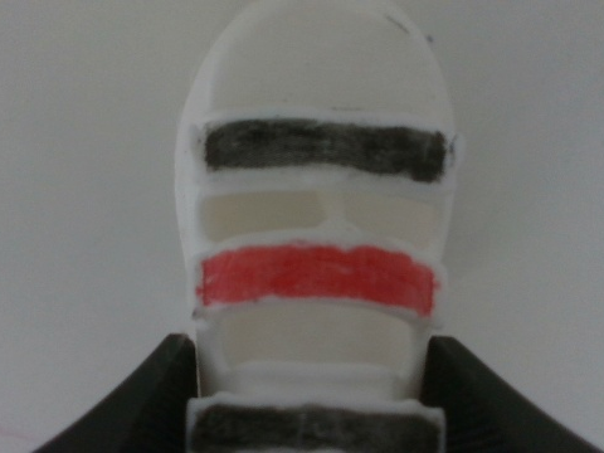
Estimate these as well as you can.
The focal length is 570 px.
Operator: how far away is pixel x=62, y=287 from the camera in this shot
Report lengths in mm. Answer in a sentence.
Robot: The distance between the lens and pixel x=62, y=287 is 137 millimeters.
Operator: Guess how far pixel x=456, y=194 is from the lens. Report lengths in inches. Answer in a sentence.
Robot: Seen from the camera, pixel x=456, y=194 lies at a depth of 5 inches.
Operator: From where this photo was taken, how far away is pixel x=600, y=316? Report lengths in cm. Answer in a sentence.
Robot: Pixel x=600, y=316 is at a depth of 15 centimeters.
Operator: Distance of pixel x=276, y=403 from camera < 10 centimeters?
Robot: Yes
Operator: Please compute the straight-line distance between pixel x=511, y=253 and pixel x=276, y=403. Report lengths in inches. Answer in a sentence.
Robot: A straight line from pixel x=511, y=253 to pixel x=276, y=403 would be 3 inches long.
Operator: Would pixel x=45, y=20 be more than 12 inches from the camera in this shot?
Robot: No
